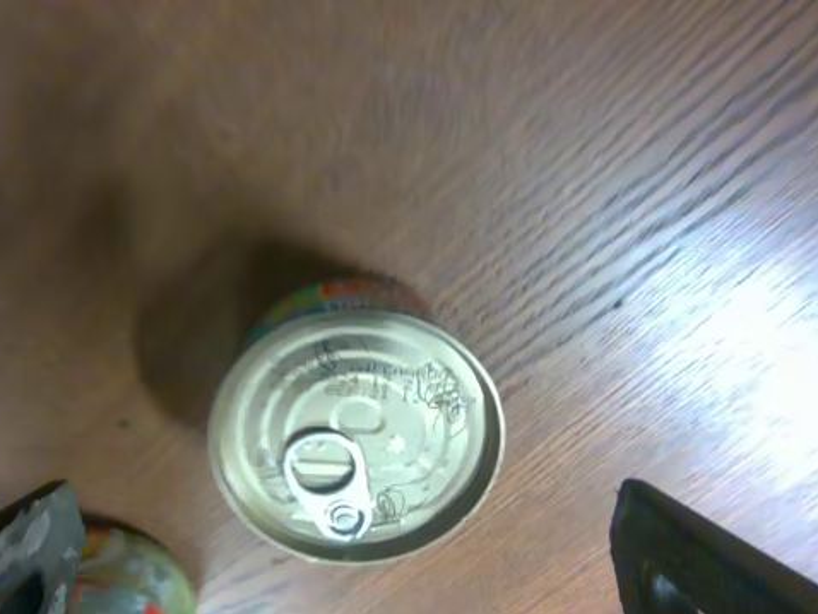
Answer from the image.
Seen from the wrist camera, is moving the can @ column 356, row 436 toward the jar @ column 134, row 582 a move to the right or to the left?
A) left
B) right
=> A
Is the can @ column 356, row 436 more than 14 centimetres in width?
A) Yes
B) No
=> B
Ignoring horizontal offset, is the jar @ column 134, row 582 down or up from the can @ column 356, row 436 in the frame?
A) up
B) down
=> B
